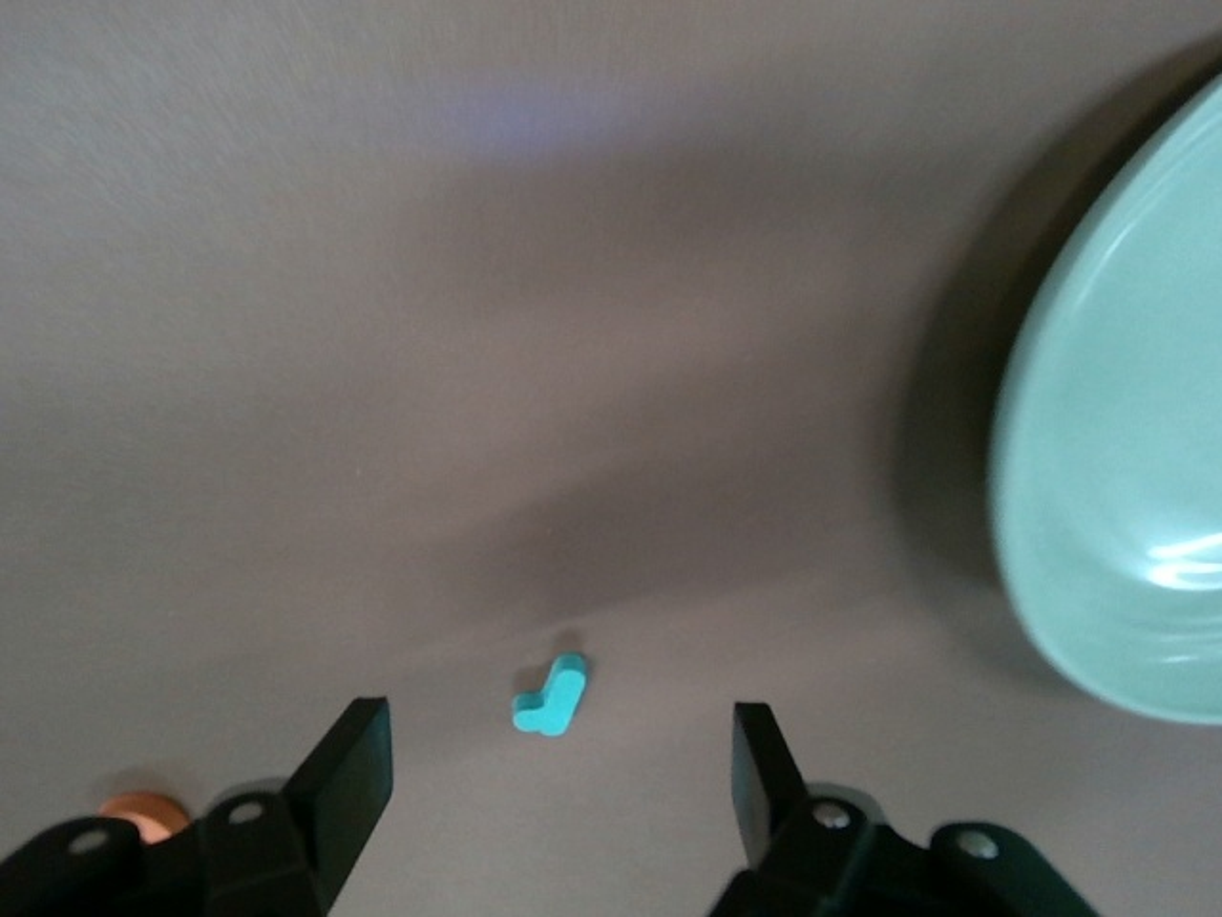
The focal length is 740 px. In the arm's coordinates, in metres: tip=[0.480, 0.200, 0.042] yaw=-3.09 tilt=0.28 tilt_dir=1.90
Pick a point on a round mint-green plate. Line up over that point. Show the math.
Round mint-green plate: pixel (1104, 488)
Spot straight below the gripper: (561, 614)
Error right in the picture ≈ 0.150 m
Error up in the picture ≈ 0.033 m
Picture right, in the arm's axes = (cos(yaw), sin(yaw)) = (cos(-3.09), sin(-3.09)) = (-0.999, -0.052)
Picture up, in the arm's axes = (-sin(yaw), cos(yaw)) = (0.052, -0.999)
Move = error right × picture right + error up × picture up = 0.150 × (-0.999, -0.052) + 0.033 × (0.052, -0.999) = (-0.148, -0.041) m
Goal = tip + move = (0.480, 0.200) + (-0.148, -0.041) = (0.332, 0.159) m
Length of the move = √((-0.148)² + (-0.041)²) = 0.154 m
Lined up before moving (within 0.02 m)? 0.154 ≥ 0.02, so no
